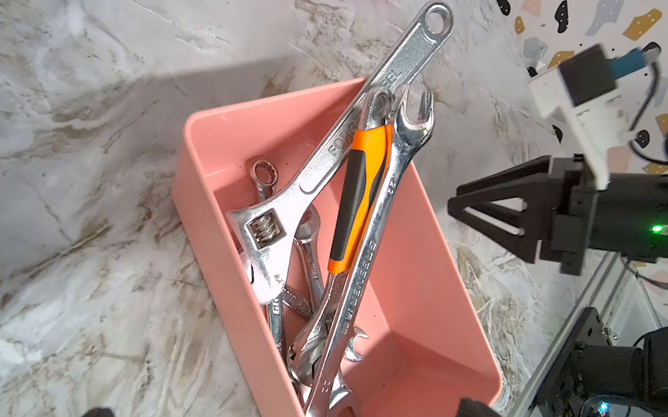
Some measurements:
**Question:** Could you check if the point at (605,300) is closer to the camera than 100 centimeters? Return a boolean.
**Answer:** True

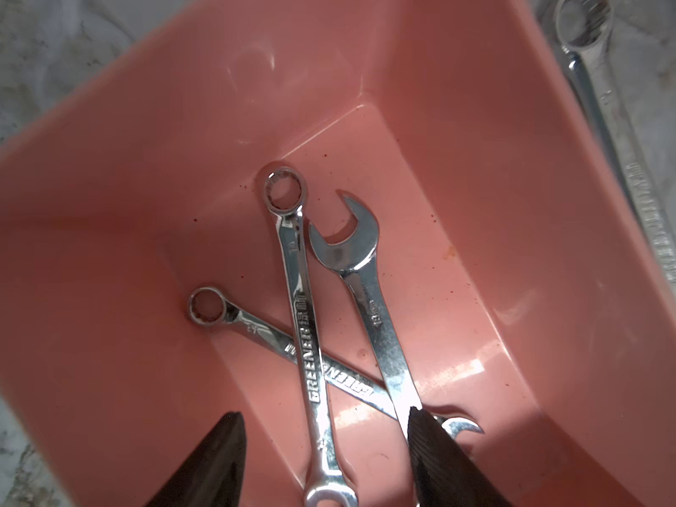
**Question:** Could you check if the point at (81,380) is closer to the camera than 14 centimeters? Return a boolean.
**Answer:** True

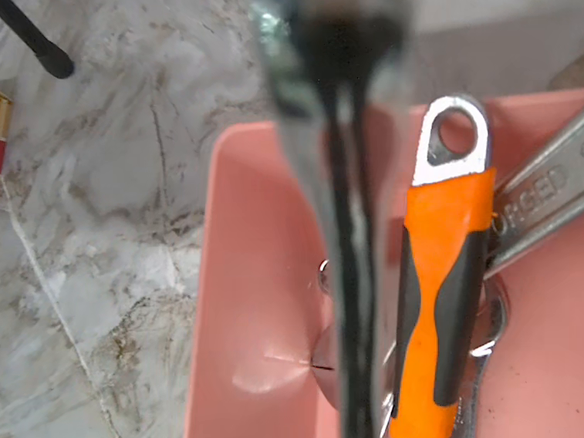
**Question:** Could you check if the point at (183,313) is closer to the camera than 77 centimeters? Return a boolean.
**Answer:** True

